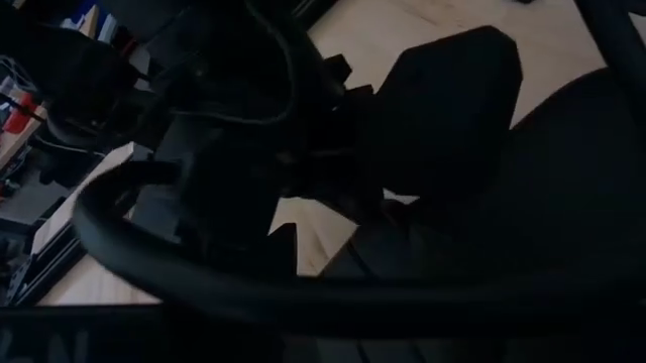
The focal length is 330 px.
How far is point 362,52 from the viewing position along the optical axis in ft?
1.182

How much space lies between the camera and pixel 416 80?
0.110 m

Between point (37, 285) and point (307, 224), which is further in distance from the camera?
point (37, 285)

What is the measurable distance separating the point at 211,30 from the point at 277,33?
0.026 metres

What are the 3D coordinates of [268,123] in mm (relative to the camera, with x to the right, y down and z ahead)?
(-23, -24, 130)

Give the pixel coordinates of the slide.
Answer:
[525, 202]

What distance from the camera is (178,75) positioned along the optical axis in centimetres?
12.6

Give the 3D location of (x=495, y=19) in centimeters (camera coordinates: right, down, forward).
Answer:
(14.7, -14.3, 28.1)

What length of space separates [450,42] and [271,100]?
0.070 m

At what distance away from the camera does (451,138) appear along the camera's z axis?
3.81 inches

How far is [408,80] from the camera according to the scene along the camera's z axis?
11.2 centimetres

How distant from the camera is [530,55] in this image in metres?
0.246

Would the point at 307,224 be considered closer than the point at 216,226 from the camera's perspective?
No

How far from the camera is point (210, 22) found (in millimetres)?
118

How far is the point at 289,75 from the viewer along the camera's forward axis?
0.136 metres

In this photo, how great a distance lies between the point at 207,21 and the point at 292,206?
0.211 m

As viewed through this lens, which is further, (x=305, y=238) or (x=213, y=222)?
(x=305, y=238)

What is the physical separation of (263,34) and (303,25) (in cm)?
33.5
